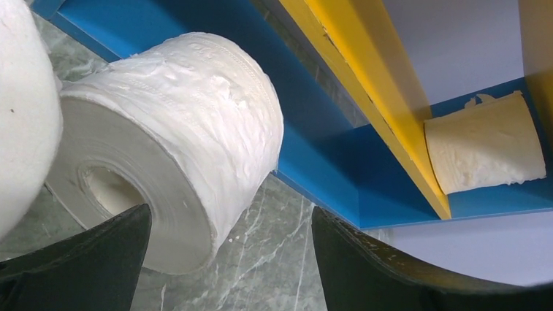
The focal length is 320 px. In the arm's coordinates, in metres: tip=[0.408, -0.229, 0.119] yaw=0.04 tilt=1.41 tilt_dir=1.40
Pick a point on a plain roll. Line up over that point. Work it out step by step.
Plain roll: pixel (483, 142)
Going straight down, the gripper lands at: (229, 212)
Offset right in the picture ≈ 0.313 m
Offset up in the picture ≈ 0.141 m
Picture right, in the arm's axes = (cos(yaw), sin(yaw)) = (cos(0.04), sin(0.04)) = (0.999, 0.040)
Picture up, in the arm's axes = (-sin(yaw), cos(yaw)) = (-0.040, 0.999)
Move = offset right × picture right + offset up × picture up = 0.313 × (0.999, 0.040) + 0.141 × (-0.040, 0.999) = (0.307, 0.153) m
Target = tip + move = (0.408, -0.229) + (0.307, 0.153) = (0.715, -0.076) m
Distance to move = √(0.307² + 0.153²) = 0.343 m
Already lined up (within 0.02 m)? 0.343 ≥ 0.02, so no
